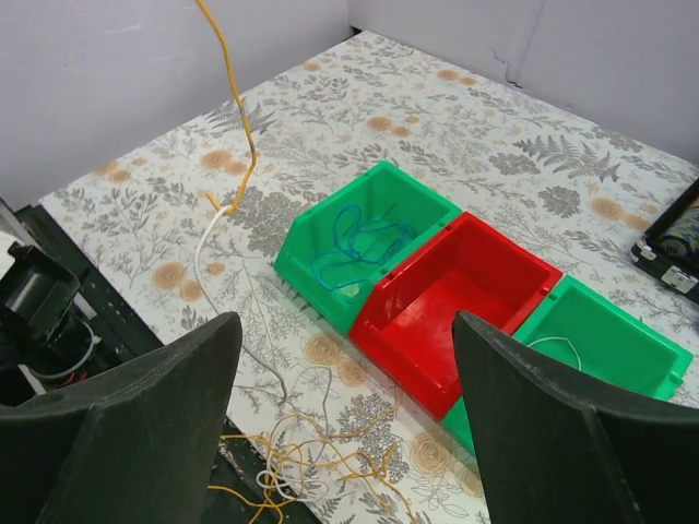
**In the direction the gripper is pointing, how far off is the red plastic bin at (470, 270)?**
229 millimetres

**From the jaws, how far left or right is the red plastic bin?**
right: 137 millimetres

